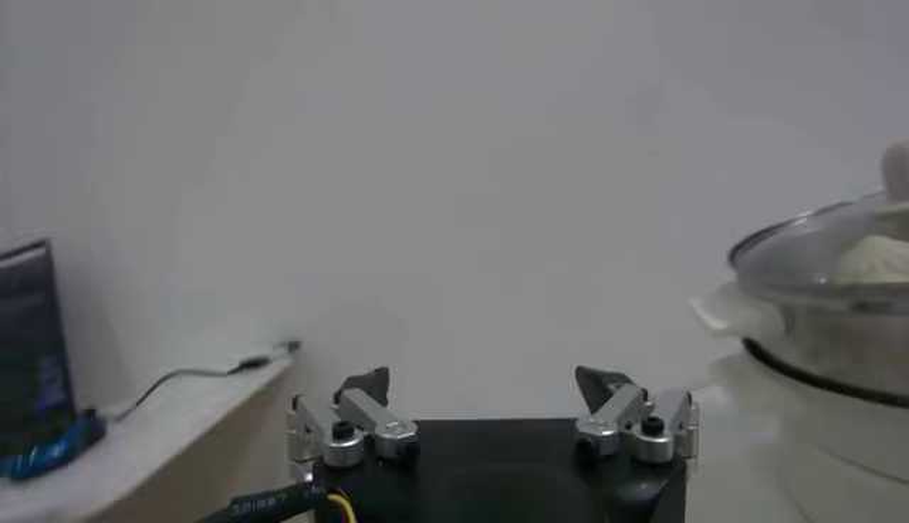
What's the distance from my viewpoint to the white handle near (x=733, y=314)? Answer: 34.6 cm
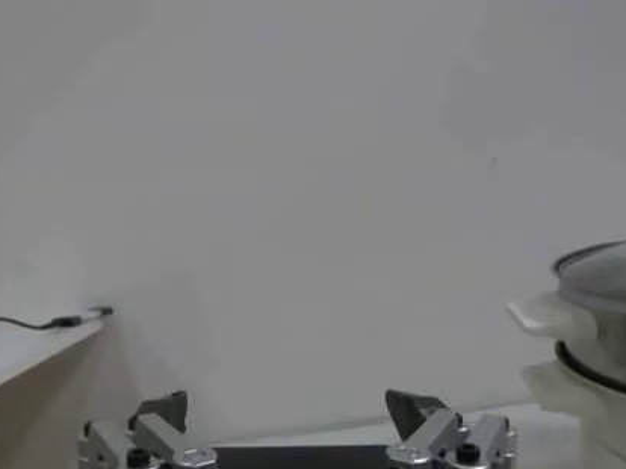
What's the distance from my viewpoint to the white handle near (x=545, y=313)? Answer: 38.2 cm
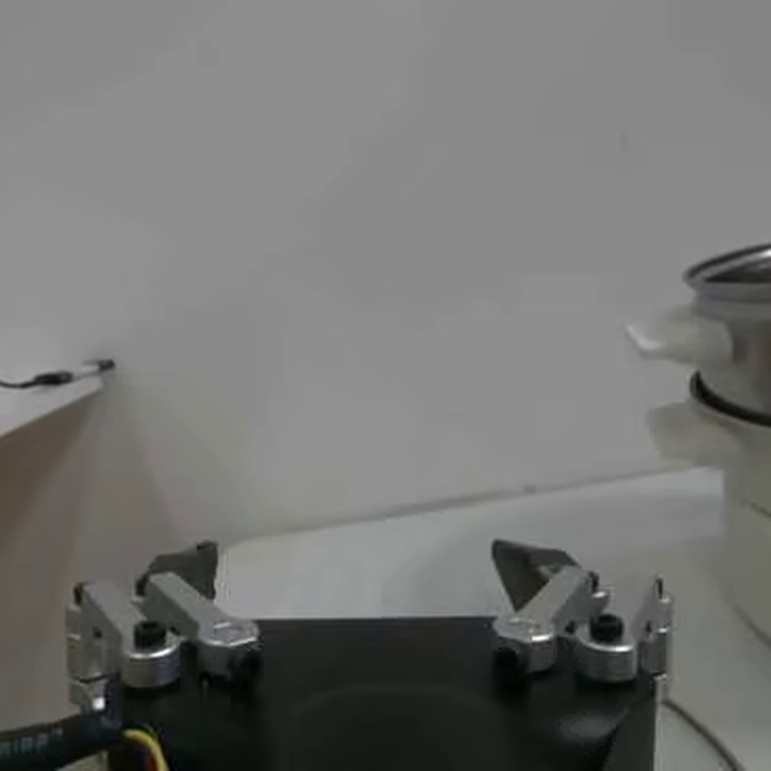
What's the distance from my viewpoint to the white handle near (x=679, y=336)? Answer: 38.8 cm
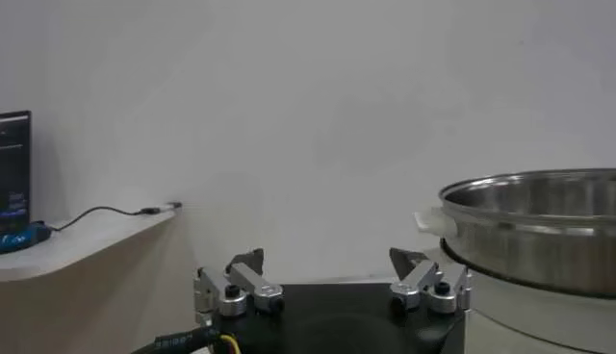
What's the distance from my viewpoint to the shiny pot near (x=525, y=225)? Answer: 29.9 cm
